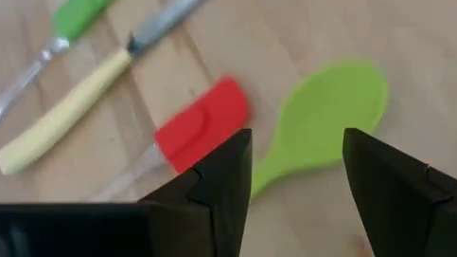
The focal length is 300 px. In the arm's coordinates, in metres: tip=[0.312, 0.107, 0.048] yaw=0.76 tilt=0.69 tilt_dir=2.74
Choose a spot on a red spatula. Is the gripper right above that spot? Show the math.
Red spatula: pixel (204, 124)
Going straight down, the gripper lands at: (315, 145)
Gap right in the image ~ -0.063 m
Gap up in the image ~ 0.012 m
Image right, in the arm's axes = (cos(yaw), sin(yaw)) = (cos(0.76), sin(0.76)) = (0.725, 0.689)
Image up, in the arm's axes = (-sin(yaw), cos(yaw)) = (-0.689, 0.725)
Move = gap right * image right + gap up * image up = -0.063 * (0.725, 0.689) + 0.012 * (-0.689, 0.725) = (-0.054, -0.035) m
Target = tip + move = (0.312, 0.107) + (-0.054, -0.035) = (0.258, 0.072) m
Length of the move = sqrt((-0.054)**2 + (-0.035)**2) = 0.064 m
Lined up (within 0.02 m)? 0.064 >= 0.02, so no
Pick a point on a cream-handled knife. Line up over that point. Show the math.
Cream-handled knife: pixel (67, 109)
Going straight down, the gripper lands at: (315, 145)
Gap right in the image ~ -0.164 m
Gap up in the image ~ 0.025 m
Image right, in the arm's axes = (cos(yaw), sin(yaw)) = (cos(0.76), sin(0.76)) = (0.725, 0.689)
Image up, in the arm's axes = (-sin(yaw), cos(yaw)) = (-0.689, 0.725)
Move = gap right * image right + gap up * image up = -0.164 * (0.725, 0.689) + 0.025 * (-0.689, 0.725) = (-0.136, -0.095) m
Target = tip + move = (0.312, 0.107) + (-0.136, -0.095) = (0.176, 0.012) m
Length of the move = sqrt((-0.136)**2 + (-0.095)**2) = 0.166 m
Lined up before the move (within 0.02 m)? 0.166 >= 0.02, so no
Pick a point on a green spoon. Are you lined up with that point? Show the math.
Green spoon: pixel (327, 114)
Going straight down, the gripper lands at: (315, 145)
Gap right in the image ~ 0.006 m
Gap up in the image ~ 0.015 m
Image right, in the arm's axes = (cos(yaw), sin(yaw)) = (cos(0.76), sin(0.76)) = (0.725, 0.689)
Image up, in the arm's axes = (-sin(yaw), cos(yaw)) = (-0.689, 0.725)
Move = gap right * image right + gap up * image up = 0.006 * (0.725, 0.689) + 0.015 * (-0.689, 0.725) = (-0.006, 0.015) m
Target = tip + move = (0.312, 0.107) + (-0.006, 0.015) = (0.306, 0.122) m
Length of the move = sqrt((-0.006)**2 + 0.015**2) = 0.016 m
Lined up (within 0.02 m)? 0.016 < 0.02, so yes
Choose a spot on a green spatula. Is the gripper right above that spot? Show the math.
Green spatula: pixel (82, 3)
Going straight down, the gripper lands at: (315, 145)
Gap right in the image ~ -0.177 m
Gap up in the image ~ 0.110 m
Image right, in the arm's axes = (cos(yaw), sin(yaw)) = (cos(0.76), sin(0.76)) = (0.725, 0.689)
Image up, in the arm's axes = (-sin(yaw), cos(yaw)) = (-0.689, 0.725)
Move = gap right * image right + gap up * image up = -0.177 * (0.725, 0.689) + 0.110 * (-0.689, 0.725) = (-0.204, -0.042) m
Target = tip + move = (0.312, 0.107) + (-0.204, -0.042) = (0.108, 0.065) m
Length of the move = sqrt((-0.204)**2 + (-0.042)**2) = 0.208 m
Lined up (within 0.02 m)? 0.208 >= 0.02, so no
